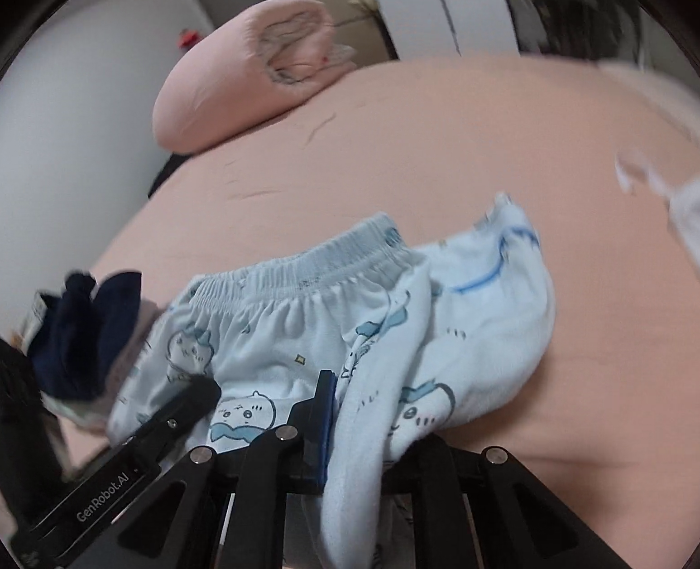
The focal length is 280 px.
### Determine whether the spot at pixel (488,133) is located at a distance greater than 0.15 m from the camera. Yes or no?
yes

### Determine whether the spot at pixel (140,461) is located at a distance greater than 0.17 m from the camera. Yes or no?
no

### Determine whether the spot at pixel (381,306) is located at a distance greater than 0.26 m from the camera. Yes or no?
no

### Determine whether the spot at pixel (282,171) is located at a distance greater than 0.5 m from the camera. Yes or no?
no

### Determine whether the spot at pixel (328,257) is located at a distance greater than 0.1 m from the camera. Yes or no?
yes

